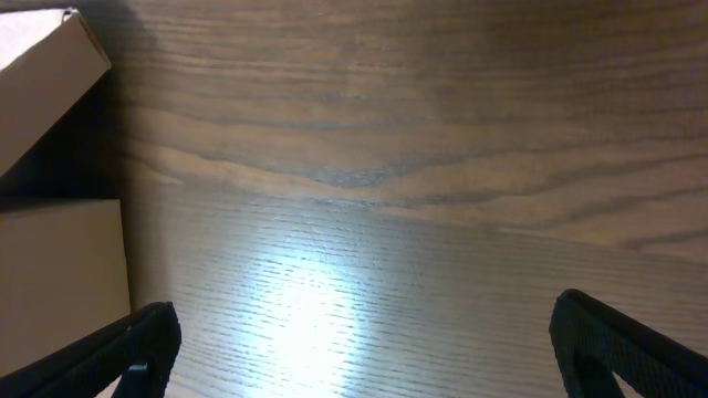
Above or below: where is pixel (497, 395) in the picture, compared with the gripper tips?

below

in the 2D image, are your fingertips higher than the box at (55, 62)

no

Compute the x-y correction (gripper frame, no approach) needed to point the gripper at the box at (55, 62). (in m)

left: 0.185 metres; up: 0.056 metres

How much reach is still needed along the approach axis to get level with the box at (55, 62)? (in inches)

6.4 inches

